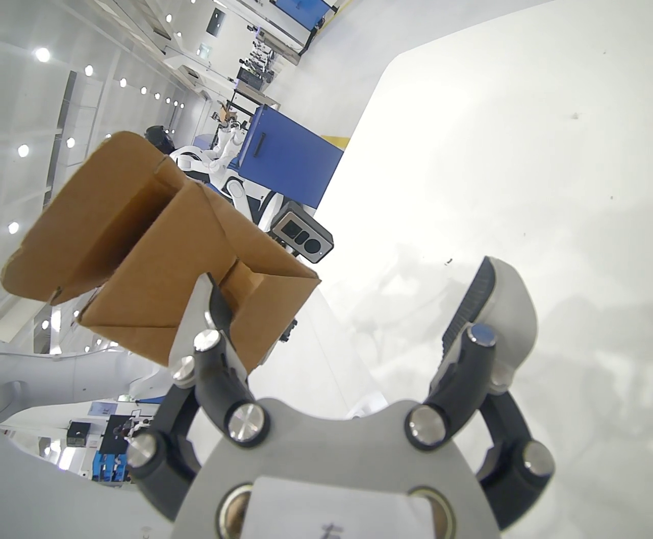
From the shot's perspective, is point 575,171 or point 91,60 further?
point 91,60

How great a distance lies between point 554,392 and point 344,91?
3.052m

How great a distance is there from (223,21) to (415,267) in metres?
6.578

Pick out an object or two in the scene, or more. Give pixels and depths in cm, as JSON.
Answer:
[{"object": "carton", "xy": [153, 244], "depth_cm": 10.7}]

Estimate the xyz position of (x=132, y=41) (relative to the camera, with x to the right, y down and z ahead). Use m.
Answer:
(-4.010, -4.272, 4.304)

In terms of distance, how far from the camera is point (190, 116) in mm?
5434

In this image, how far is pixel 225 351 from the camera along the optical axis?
0.265 ft

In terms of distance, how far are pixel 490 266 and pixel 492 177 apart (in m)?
0.288

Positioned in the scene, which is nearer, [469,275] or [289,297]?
[289,297]

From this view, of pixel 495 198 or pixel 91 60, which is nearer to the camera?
pixel 495 198

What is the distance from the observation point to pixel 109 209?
0.311ft

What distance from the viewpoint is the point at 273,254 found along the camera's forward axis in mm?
134

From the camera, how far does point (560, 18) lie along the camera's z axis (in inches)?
11.18

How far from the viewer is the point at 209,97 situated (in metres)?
5.161

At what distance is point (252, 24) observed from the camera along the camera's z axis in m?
4.213

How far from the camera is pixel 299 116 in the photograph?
3.583 metres

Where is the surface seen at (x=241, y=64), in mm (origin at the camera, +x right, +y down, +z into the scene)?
(-1898, -3933, 4765)

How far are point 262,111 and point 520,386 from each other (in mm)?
1482
